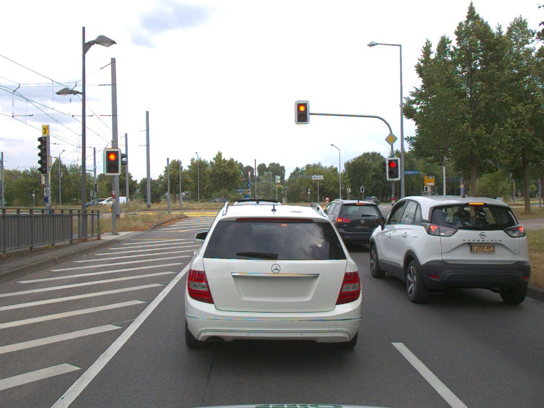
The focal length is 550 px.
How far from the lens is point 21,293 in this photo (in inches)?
339

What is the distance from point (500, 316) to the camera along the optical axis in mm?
7427

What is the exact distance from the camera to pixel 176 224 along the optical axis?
27923 millimetres

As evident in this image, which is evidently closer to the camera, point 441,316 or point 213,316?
point 213,316

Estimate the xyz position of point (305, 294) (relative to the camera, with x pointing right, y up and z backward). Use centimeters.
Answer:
(30, -75, -480)

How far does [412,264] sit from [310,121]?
16.9m

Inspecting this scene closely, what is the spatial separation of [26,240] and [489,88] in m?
30.2

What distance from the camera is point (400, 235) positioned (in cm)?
917

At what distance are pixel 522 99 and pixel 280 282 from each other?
32.0 m

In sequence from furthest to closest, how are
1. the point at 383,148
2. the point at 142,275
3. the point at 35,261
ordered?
the point at 383,148
the point at 35,261
the point at 142,275

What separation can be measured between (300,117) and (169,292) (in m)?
16.9

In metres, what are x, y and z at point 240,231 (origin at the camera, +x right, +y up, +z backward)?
(-0.29, -0.24, -5.02)

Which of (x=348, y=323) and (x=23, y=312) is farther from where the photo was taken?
(x=23, y=312)

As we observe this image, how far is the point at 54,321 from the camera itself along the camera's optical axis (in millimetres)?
6766

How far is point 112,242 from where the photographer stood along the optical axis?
17245mm

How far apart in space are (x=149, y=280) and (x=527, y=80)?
35.9m

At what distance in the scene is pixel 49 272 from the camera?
11014mm

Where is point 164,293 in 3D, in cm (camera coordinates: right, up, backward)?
(-171, -135, -871)

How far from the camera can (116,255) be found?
1439cm

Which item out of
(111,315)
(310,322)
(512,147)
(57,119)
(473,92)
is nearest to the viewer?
(310,322)

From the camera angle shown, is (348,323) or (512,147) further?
(512,147)

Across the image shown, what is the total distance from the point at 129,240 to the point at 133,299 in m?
11.1

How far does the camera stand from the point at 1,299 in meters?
8.21
